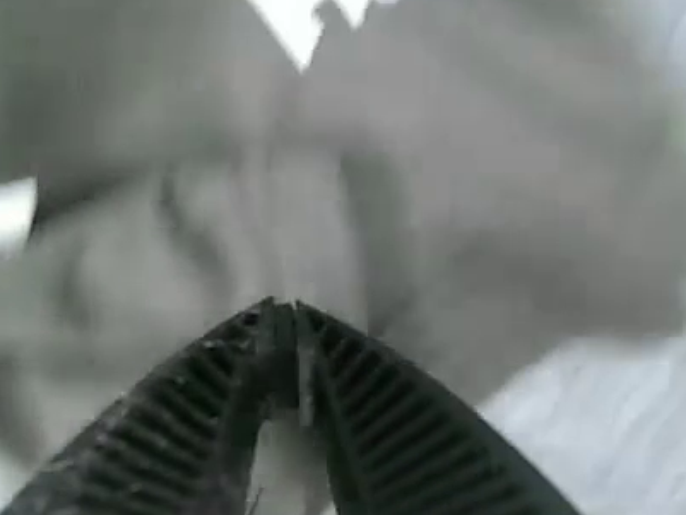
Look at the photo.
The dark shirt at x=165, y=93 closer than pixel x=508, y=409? yes
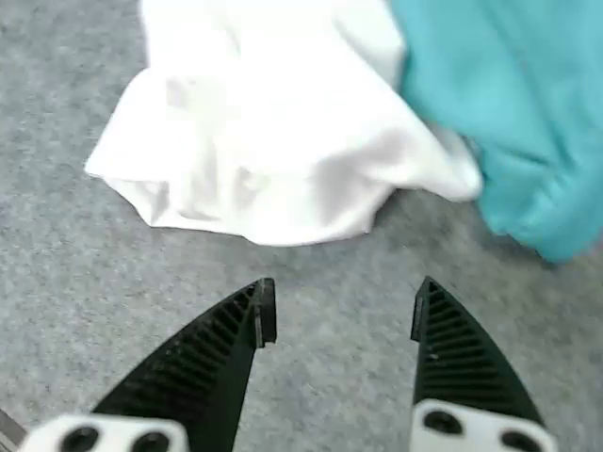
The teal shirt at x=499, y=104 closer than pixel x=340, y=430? yes
